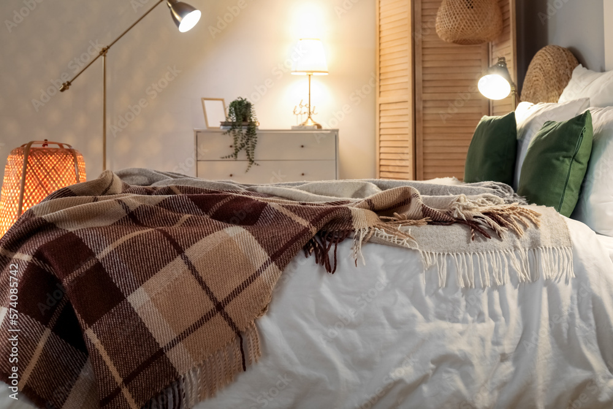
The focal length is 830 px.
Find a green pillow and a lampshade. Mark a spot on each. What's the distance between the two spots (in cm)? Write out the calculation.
Green pillow: at (558, 164), depth ≈ 301.1 cm
Lampshade: at (496, 81), depth ≈ 407.5 cm
Difference in the image plane ≈ 45.6 cm
Depth difference = 407.5 − 301.1 = 106.4 cm
Distance = √(difference in the image plane² + depth difference²) = √(45.6² + 106.4²) = 115.8 cm
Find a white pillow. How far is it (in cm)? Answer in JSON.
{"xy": [537, 120], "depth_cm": 344.7}
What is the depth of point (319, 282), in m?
2.59
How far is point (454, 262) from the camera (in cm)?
263.2
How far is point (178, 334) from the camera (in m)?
2.48
